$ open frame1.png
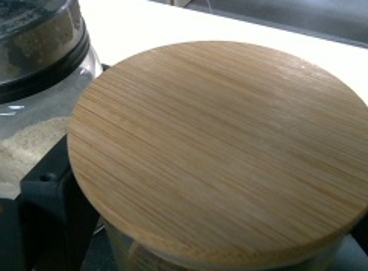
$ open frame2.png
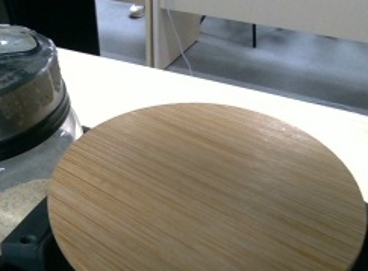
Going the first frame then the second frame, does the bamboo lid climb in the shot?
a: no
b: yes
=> a
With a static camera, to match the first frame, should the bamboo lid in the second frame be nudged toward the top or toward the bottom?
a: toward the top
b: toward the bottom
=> a
